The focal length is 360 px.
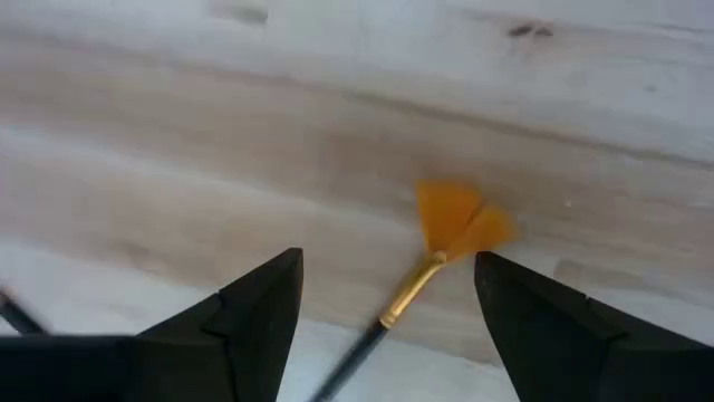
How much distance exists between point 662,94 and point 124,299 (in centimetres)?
18.7

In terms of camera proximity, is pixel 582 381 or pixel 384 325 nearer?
pixel 582 381

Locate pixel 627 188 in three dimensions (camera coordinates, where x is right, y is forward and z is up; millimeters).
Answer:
(75, 100, 4)

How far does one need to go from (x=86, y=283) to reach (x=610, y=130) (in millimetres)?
186

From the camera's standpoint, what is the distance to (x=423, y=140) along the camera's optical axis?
104mm

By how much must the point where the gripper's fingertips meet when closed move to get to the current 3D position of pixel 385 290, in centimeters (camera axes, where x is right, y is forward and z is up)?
(-0.1, 1.2, -1.1)

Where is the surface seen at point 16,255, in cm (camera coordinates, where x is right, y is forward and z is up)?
(-13.4, 14.1, -2.0)

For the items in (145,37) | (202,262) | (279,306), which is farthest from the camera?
(202,262)

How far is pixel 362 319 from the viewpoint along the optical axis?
0.126 metres

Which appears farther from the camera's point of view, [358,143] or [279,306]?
[358,143]

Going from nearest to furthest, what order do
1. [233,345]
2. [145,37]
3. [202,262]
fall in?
[233,345]
[145,37]
[202,262]

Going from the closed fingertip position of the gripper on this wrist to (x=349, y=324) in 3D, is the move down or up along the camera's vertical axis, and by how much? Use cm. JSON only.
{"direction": "down", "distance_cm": 2.4}

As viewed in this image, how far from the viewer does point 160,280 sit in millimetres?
134

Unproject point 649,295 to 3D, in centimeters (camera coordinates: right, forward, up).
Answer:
(8.8, 10.8, -2.8)

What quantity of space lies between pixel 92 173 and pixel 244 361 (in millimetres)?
100

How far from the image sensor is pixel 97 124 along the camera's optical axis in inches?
4.66

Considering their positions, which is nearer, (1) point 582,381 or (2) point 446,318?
(1) point 582,381

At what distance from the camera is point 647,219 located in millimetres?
101

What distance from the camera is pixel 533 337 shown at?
7.7 cm

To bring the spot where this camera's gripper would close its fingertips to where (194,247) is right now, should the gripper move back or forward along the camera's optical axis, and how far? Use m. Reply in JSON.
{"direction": "forward", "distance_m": 0.018}

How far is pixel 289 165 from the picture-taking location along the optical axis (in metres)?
0.112

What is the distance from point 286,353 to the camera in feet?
0.299

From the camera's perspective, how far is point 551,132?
3.87 inches

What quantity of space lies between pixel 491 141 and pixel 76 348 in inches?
3.85

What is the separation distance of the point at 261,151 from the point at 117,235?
66 mm

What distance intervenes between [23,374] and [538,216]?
0.112 meters

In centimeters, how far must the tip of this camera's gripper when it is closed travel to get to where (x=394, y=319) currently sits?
2.5
